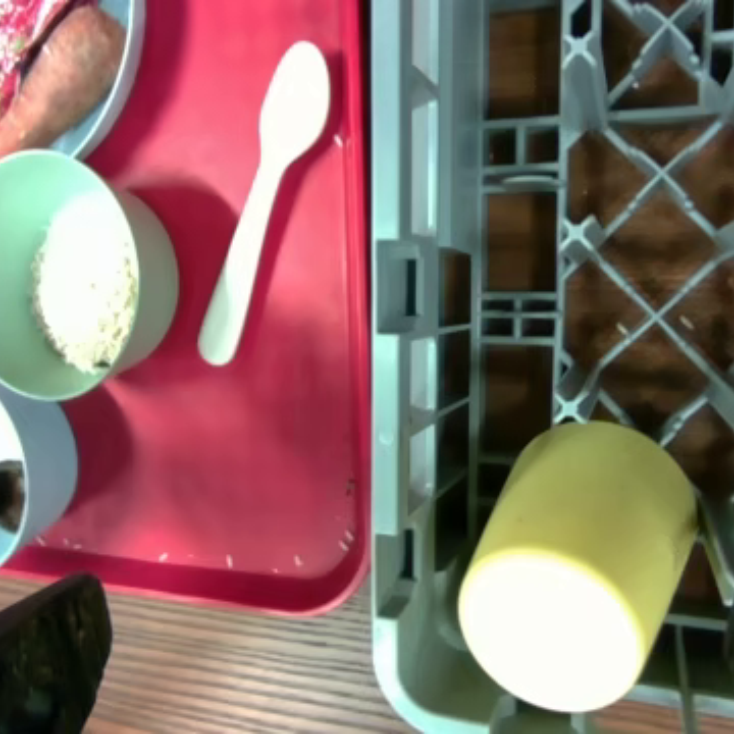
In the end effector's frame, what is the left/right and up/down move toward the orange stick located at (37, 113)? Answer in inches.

left: 7.3, up: 2.0

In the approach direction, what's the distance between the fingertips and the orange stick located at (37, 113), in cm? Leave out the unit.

26.8

